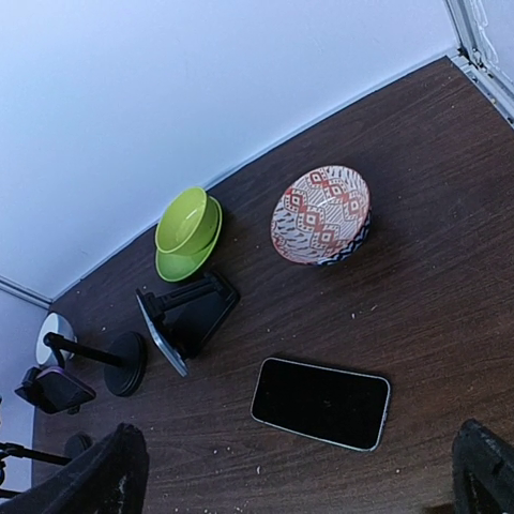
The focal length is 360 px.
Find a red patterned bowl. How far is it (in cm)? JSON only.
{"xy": [321, 211], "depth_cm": 42.8}
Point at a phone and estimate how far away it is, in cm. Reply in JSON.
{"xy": [323, 404], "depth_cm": 33.2}
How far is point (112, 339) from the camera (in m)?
0.596
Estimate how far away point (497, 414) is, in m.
0.249
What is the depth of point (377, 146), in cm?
44.9
